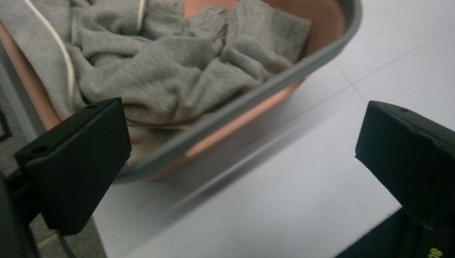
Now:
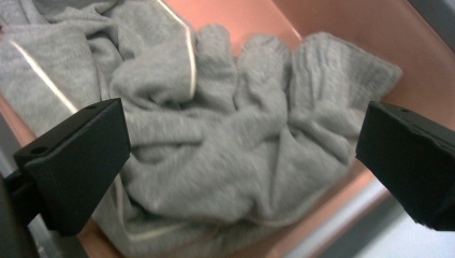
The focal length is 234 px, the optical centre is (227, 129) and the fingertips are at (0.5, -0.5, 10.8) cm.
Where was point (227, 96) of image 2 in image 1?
[170, 33]
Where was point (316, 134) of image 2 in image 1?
[236, 59]
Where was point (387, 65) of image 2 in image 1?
[301, 19]
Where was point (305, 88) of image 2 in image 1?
[233, 31]
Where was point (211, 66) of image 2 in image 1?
[159, 10]
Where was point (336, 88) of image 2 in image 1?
[257, 31]
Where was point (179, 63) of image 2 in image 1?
[131, 1]
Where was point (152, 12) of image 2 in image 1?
out of view
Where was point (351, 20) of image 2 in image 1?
out of view
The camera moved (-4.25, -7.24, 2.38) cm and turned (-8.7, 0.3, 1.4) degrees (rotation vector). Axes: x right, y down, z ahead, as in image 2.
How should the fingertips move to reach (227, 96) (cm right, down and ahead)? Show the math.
Same point in image 1: (170, 33)
Lens distortion: small
With the camera's turn undone = (170, 33) rotated by (8.7, -0.3, -1.4) degrees = (161, -10)
Disparity in y = -10 − 96 = -106 px
Pixels from centre = -10 − 129 = -139 px
Depth = (focal length × move down − pixels from centre × move ahead) ÷ disparity = (234 × (-7.24) − (-139) × 2.38) ÷ (-106) = (-1694.16 − (-330.82)) ÷ (-106) = -1363.34 ÷ (-106) = 12.9 cm
Right of the camera = (x − centre x) × depth ÷ focal length = (227 − 227) × 12.9 ÷ 234 = 0.0 cm
Down from the camera = (y − centre y) × depth ÷ focal length = (96 − 129) × 12.9 ÷ 234 = -1.8 cm
Offset = (right, down, depth) − fingertips = (0.0, -1.8, 12.9) − (0.5, -0.5, 10.8) = (-0.5, -1.3, 2.1) cm
Is that point where the fingertips would close? no
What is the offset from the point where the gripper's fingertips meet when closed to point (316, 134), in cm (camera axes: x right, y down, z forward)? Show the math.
Same point in image 1: (236, 59)
Lens distortion: small
With the camera's turn undone = (236, 59) rotated by (8.7, -0.3, -1.4) degrees = (233, 18)
Disparity in y = 18 − 134 = -116 px
Pixels from centre = 18 − 129 = -111 px
Depth = (focal length × move down − pixels from centre × move ahead) ÷ disparity = (234 × (-7.24) − (-111) × 2.38) ÷ (-116) = (-1694.16 − (-264.18)) ÷ (-116) = -1429.98 ÷ (-116) = 12.3 cm
Right of the camera = (x − centre x) × depth ÷ focal length = (316 − 227) × 12.3 ÷ 234 = 4.7 cm
Down from the camera = (y − centre y) × depth ÷ focal length = (134 − 129) × 12.3 ÷ 234 = 0.3 cm
Offset = (right, down, depth) − fingertips = (4.7, 0.3, 12.3) − (0.5, -0.5, 10.8) = (4.2, 0.8, 1.5) cm
Is that point where the fingertips would close? maybe
